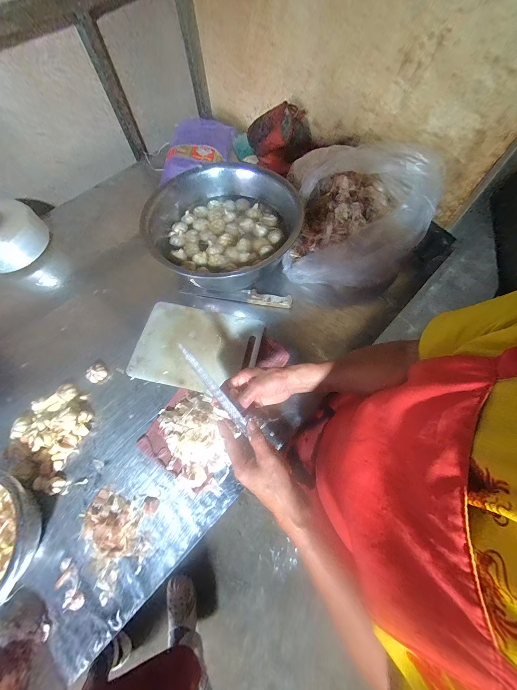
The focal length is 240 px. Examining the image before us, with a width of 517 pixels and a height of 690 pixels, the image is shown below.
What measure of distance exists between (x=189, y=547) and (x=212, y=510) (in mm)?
81

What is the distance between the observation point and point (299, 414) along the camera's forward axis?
593 mm

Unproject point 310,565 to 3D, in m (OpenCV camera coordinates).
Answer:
(0.073, 0.305, 0.331)

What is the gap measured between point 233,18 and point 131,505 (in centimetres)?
145.3

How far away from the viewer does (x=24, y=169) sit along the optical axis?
2.859 ft

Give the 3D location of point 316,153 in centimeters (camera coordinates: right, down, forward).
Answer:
(16.8, -55.0, 68.7)

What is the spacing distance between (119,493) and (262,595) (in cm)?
103.0

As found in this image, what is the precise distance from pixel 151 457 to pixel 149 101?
4.680 ft

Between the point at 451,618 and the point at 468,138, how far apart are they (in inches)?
38.36

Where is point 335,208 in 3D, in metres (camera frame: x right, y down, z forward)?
(0.224, -0.396, 0.691)

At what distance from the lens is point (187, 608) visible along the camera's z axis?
1.004 meters

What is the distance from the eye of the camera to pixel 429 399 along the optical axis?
0.233 meters

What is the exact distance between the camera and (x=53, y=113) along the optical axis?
84.1cm

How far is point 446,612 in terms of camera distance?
6.57 inches

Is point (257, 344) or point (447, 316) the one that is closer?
point (447, 316)

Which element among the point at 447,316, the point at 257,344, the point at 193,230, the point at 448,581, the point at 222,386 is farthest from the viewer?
the point at 193,230

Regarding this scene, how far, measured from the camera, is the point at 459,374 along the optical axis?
0.222 m

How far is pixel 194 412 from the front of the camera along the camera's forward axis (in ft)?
1.910

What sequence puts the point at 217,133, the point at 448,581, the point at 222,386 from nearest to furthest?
the point at 448,581
the point at 222,386
the point at 217,133

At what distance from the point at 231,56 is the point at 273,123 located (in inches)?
11.51

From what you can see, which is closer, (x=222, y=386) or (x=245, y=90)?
(x=222, y=386)

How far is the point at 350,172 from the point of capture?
26.99 inches
